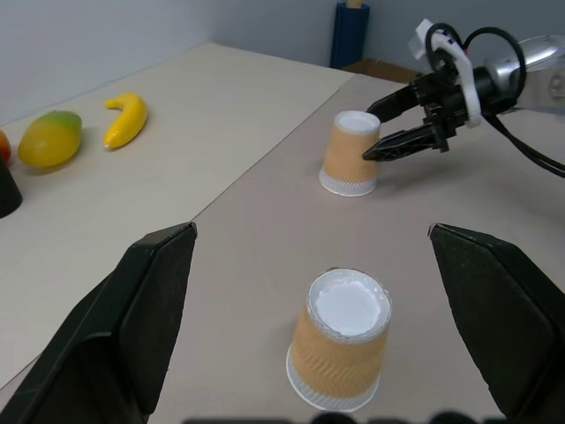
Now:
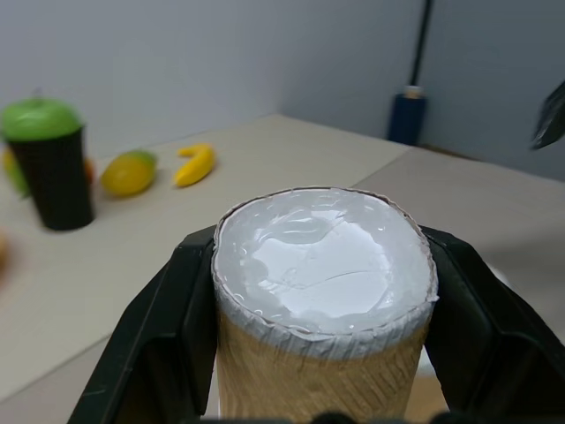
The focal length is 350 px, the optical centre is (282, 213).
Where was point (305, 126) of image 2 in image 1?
[243, 56]
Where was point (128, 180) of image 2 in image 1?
[51, 151]
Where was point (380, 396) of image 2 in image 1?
on the gripper
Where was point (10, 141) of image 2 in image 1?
out of view
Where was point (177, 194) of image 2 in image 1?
[110, 159]
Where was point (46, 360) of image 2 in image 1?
[1, 373]
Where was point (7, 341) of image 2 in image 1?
out of view
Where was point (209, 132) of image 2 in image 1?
[136, 72]
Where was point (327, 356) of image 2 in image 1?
moved
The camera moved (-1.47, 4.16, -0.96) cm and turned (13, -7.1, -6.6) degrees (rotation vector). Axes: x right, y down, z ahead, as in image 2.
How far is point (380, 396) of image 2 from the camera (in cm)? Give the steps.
Same point in image 1: it moves with the camera, so can't triangulate
Depth by eye ≈ 7.2 cm
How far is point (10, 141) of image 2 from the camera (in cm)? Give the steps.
Same point in image 1: out of view, so can't triangulate
Depth by eye ≈ 35.5 cm
